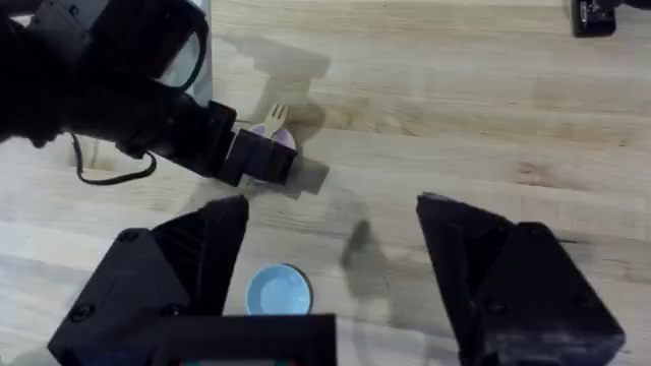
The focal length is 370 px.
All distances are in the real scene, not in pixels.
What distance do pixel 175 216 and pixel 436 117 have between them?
0.36 metres

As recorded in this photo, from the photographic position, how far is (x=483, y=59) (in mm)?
461

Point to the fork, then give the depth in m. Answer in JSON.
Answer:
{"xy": [272, 116], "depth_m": 0.487}

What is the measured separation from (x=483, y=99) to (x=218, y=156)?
319 millimetres

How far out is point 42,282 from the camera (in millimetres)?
509

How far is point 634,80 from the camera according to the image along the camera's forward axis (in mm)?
425

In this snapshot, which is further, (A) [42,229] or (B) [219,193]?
(A) [42,229]

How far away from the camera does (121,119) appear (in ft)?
0.87

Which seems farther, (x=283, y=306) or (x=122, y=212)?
(x=122, y=212)

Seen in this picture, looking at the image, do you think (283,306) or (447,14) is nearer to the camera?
(283,306)

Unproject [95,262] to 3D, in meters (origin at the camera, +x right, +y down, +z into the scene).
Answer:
(-0.316, 0.115, 0.501)

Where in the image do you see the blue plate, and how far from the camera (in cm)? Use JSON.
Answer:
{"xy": [279, 291], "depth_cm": 44.4}

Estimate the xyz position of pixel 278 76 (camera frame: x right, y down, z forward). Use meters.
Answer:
(-0.070, -0.137, 0.506)

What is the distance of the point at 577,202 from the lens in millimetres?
411

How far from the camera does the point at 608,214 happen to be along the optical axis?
1.322 ft

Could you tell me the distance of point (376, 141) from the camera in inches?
18.28

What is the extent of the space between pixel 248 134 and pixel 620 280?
41.2 cm

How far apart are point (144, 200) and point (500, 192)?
455 mm

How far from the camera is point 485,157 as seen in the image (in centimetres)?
43.7
